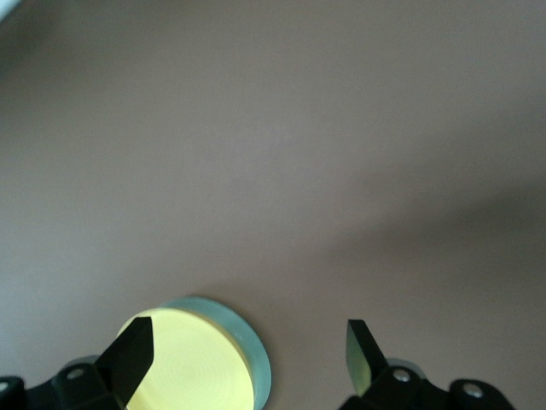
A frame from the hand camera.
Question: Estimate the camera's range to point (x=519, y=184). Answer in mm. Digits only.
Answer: 288

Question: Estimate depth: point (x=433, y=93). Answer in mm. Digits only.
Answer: 297

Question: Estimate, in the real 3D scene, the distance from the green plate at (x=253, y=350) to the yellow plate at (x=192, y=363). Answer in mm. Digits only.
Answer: 71

